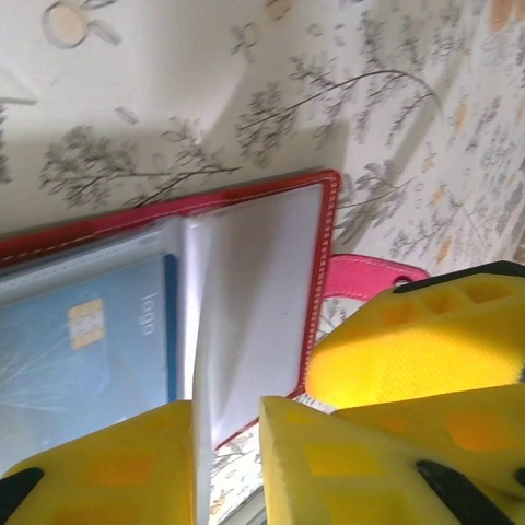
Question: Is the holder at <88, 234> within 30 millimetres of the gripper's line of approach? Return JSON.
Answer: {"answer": false}

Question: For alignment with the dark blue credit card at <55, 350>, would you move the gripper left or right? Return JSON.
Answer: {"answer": "left"}

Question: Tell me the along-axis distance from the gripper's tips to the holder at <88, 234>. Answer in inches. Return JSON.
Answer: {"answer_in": 0.8}

